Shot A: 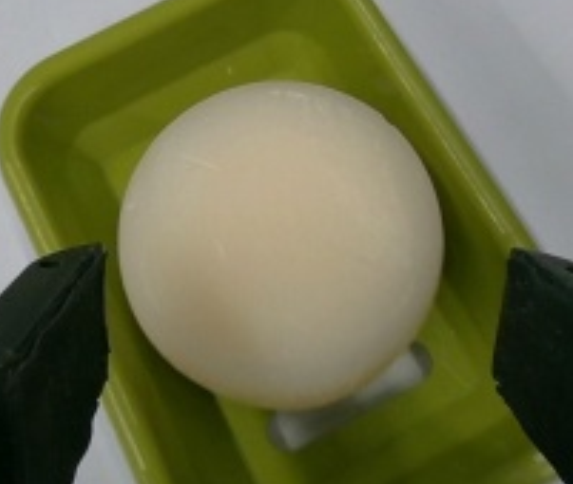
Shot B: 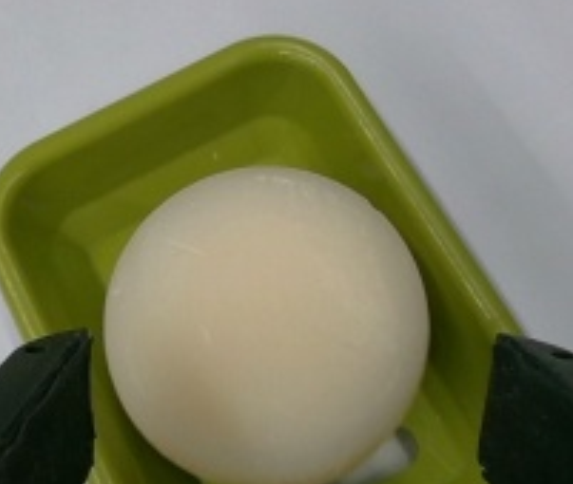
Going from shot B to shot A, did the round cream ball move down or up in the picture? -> up
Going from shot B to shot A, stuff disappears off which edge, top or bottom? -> top
